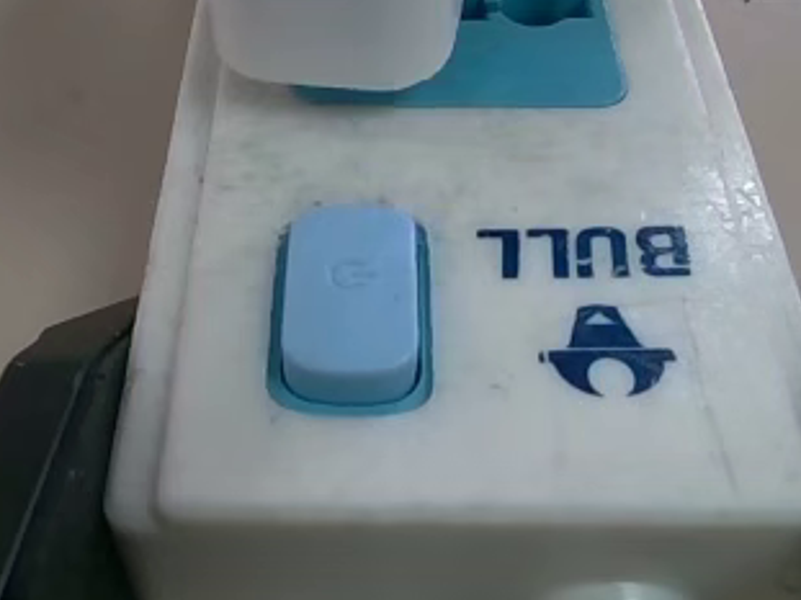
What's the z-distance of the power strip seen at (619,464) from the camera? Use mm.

Roughly 78 millimeters.

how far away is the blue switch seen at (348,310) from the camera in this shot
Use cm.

Somewhere near 8.5 centimeters.

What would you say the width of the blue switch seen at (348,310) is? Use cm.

I'd put it at 1.2 centimeters.

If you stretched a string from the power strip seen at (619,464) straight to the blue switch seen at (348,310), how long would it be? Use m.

Approximately 0.025 meters.

